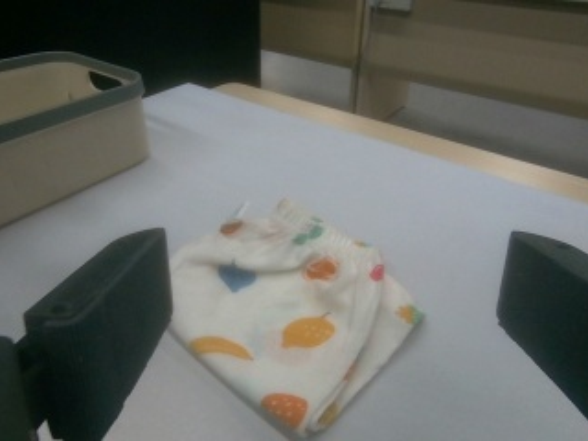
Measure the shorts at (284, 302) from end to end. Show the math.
Real size ≈ 13.5 cm
Edge pixels: (218, 377), (344, 236)
Size in the image = √((344 − 218)² + (377 − 236)²) = 189 px
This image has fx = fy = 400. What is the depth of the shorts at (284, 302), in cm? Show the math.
Distance from the camera = focal length × real size / size in the image = 400 × 13.5 / 189 = 28.6 cm
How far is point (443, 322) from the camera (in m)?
0.273
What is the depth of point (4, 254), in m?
0.326
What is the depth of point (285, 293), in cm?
28.5
